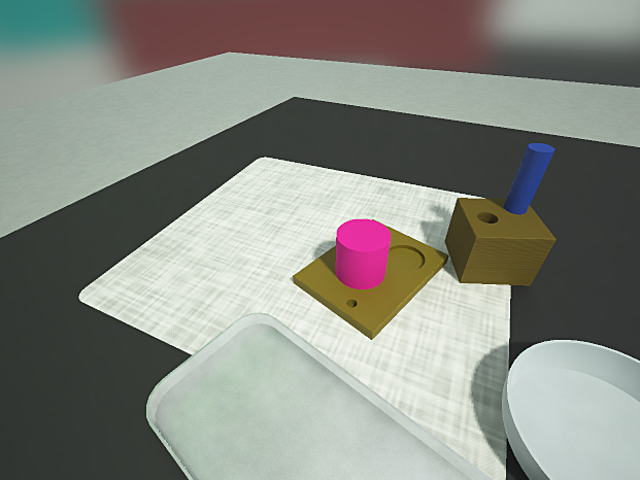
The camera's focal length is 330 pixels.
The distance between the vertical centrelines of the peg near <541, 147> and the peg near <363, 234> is 15.4 centimeters.
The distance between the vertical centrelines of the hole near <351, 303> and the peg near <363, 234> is 4.2 centimeters.
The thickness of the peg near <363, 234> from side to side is 4.9 centimeters.
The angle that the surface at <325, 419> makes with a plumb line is 90 degrees.
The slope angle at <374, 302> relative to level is 0 degrees.
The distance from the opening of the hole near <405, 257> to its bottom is 0.5 centimeters.
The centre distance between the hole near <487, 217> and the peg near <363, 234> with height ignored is 12.1 centimeters.
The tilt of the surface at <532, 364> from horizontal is 74 degrees.
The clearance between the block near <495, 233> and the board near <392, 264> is 0.6 centimeters.
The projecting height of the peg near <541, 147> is 6.2 centimeters.
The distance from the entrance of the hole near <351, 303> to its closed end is 0.7 centimeters.
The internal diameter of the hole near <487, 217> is 1.8 centimeters.
